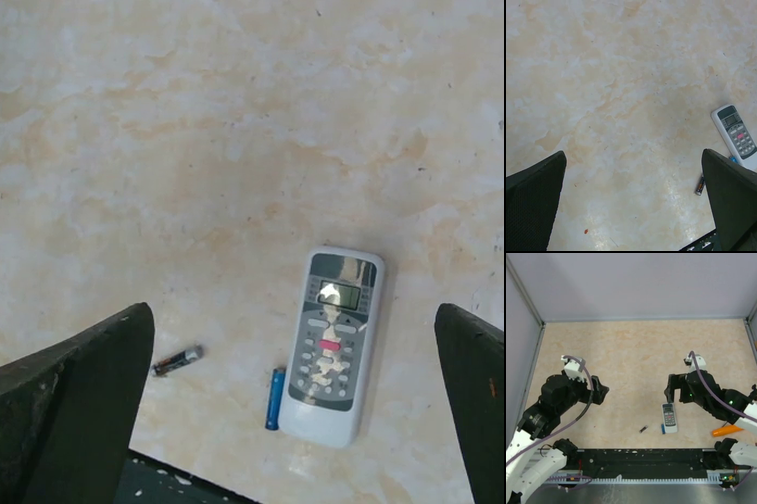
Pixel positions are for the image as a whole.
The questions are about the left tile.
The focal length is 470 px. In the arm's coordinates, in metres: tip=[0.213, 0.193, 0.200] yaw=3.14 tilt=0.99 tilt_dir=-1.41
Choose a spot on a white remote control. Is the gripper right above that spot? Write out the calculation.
White remote control: at (335, 344)
Going straight down, the gripper lands at: (360, 303)
Gap right in the picture ≈ -0.017 m
Gap up in the picture ≈ -0.027 m
Picture right, in the arm's axes = (cos(yaw), sin(yaw)) = (cos(3.14), sin(3.14)) = (-1.000, 0.002)
Picture up, in the arm's axes = (-sin(yaw), cos(yaw)) = (-0.002, -1.000)
Move = gap right × picture right + gap up × picture up = -0.017 × (-1.000, 0.002) + (-0.027) × (-0.002, -1.000) = (0.017, 0.027) m
New position = tip + move = (0.213, 0.193) + (0.017, 0.027) = (0.230, 0.220) m
Length of the move = √(0.017² + 0.027²) = 0.032 m
Lined up (within 0.02 m)? 0.032 ≥ 0.02, so no
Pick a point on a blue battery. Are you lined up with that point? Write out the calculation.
Blue battery: at (277, 398)
Going straight down, the gripper lands at: (360, 303)
Gap right in the picture ≈ -0.061 m
Gap up in the picture ≈ -0.066 m
Picture right, in the arm's axes = (cos(yaw), sin(yaw)) = (cos(3.14), sin(3.14)) = (-1.000, 0.002)
Picture up, in the arm's axes = (-sin(yaw), cos(yaw)) = (-0.002, -1.000)
Move = gap right × picture right + gap up × picture up = -0.061 × (-1.000, 0.002) + (-0.066) × (-0.002, -1.000) = (0.061, 0.066) m
New position = tip + move = (0.213, 0.193) + (0.061, 0.066) = (0.274, 0.259) m
Length of the move = √(0.061² + 0.066²) = 0.090 m
Lined up (within 0.02 m)? 0.090 ≥ 0.02, so no
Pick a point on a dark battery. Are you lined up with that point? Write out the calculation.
Dark battery: at (176, 358)
Going straight down, the gripper lands at: (360, 303)
Gap right in the picture ≈ -0.139 m
Gap up in the picture ≈ -0.041 m
Picture right, in the arm's axes = (cos(yaw), sin(yaw)) = (cos(3.14), sin(3.14)) = (-1.000, 0.002)
Picture up, in the arm's axes = (-sin(yaw), cos(yaw)) = (-0.002, -1.000)
Move = gap right × picture right + gap up × picture up = -0.139 × (-1.000, 0.002) + (-0.041) × (-0.002, -1.000) = (0.139, 0.041) m
New position = tip + move = (0.213, 0.193) + (0.139, 0.041) = (0.352, 0.234) m
Length of the move = √(0.139² + 0.041²) = 0.145 m
Lined up (within 0.02 m)? 0.145 ≥ 0.02, so no
